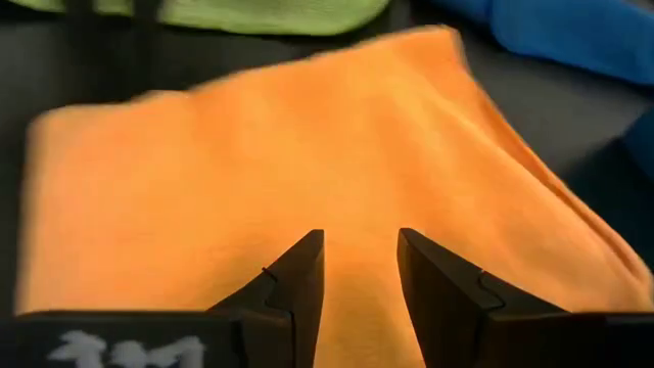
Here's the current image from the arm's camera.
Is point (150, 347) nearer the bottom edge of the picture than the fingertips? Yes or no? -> Yes.
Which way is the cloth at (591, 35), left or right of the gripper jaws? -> I'm going with right.
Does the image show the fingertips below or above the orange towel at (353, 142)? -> The fingertips appear below the orange towel at (353, 142) in the image.
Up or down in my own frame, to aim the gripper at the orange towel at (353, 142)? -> Move up.
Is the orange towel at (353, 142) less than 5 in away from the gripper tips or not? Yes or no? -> Yes
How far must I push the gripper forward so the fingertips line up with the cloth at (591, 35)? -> Estimated 17.8 cm.
